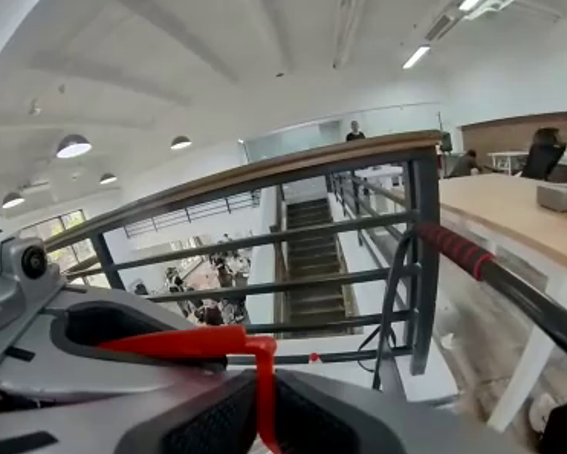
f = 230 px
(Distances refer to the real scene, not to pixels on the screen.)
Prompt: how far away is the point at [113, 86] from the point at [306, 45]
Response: I'd say 3.98 meters.

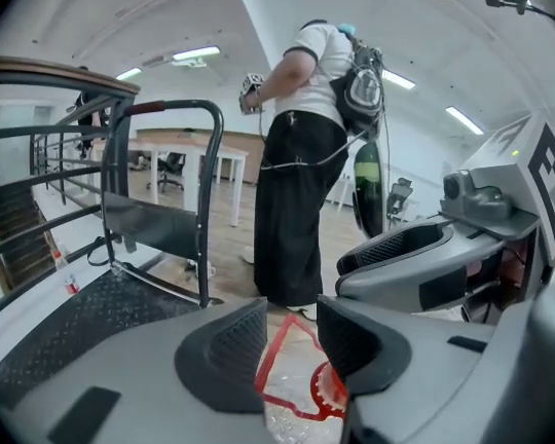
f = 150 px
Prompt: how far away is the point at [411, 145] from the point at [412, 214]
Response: I'd say 1.94 meters.

